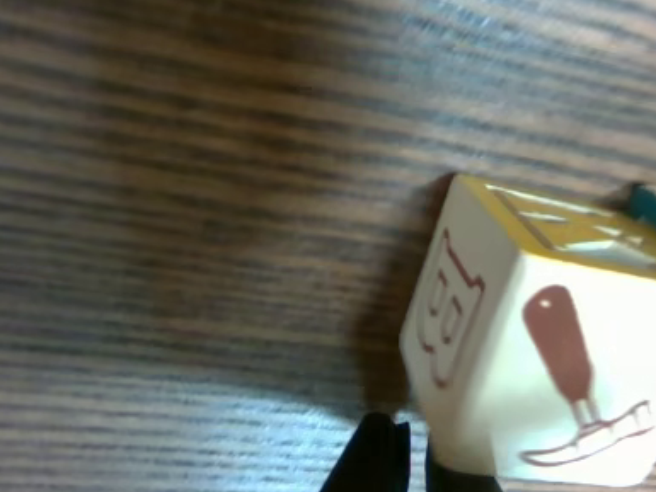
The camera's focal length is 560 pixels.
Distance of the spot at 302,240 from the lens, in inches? 3.4
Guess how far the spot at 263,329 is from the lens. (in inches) 3.6
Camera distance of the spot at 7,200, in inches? 3.2
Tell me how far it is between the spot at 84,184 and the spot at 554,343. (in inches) 2.6
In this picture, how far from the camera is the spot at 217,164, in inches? 3.1
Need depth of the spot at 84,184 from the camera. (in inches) 3.2
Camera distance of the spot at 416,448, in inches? 3.1
